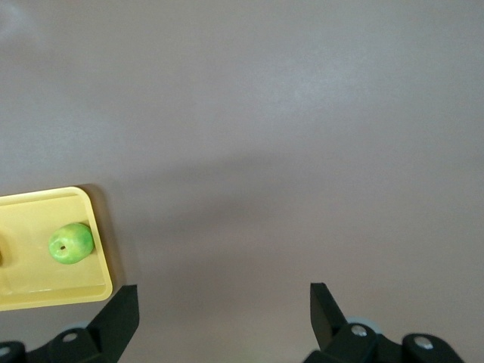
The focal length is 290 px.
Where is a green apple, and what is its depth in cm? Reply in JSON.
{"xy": [71, 243], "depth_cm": 57.9}
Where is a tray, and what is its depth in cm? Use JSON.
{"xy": [34, 280], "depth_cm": 67.8}
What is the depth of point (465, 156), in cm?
55.2
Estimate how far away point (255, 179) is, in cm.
59.4
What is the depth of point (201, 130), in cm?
58.2
